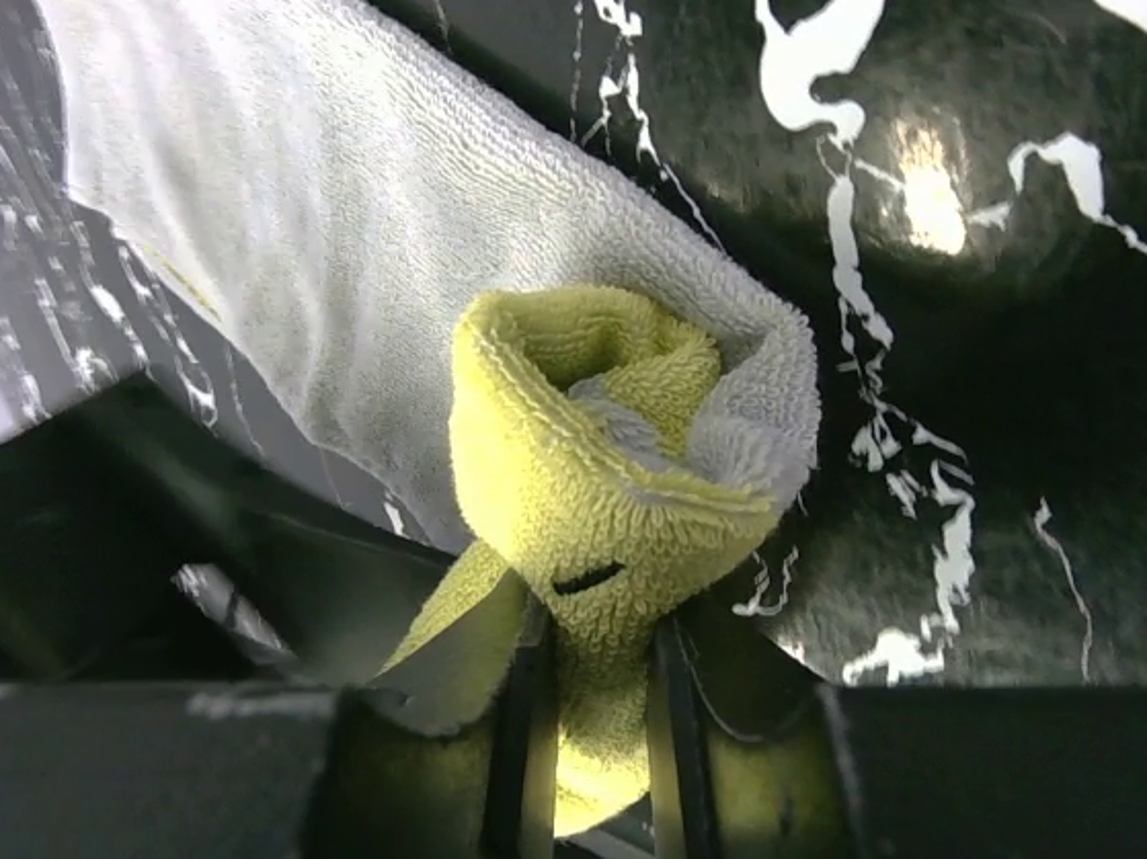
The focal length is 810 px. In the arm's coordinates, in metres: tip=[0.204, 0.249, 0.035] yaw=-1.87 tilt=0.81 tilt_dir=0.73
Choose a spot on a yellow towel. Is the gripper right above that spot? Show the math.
Yellow towel: at (583, 384)
Spot straight below the gripper: (675, 502)
Offset right in the image ≈ 0.006 m (measured in the arm's xy plane; from this camera angle, the point appears left of the landing spot)
Offset up in the image ≈ 0.038 m
Image right, in the arm's axes = (cos(yaw), sin(yaw)) = (cos(-1.87), sin(-1.87)) = (-0.295, -0.956)
Image up, in the arm's axes = (-sin(yaw), cos(yaw)) = (0.956, -0.295)
Move = offset right × image right + offset up × image up = 0.006 × (-0.295, -0.956) + 0.038 × (0.956, -0.295) = (0.035, -0.017) m
Goal = tip + move = (0.204, 0.249) + (0.035, -0.017) = (0.239, 0.232) m
Length of the move = √(0.035² + (-0.017)²) = 0.039 m
Lined up (within 0.02 m)? 0.039 ≥ 0.02, so no
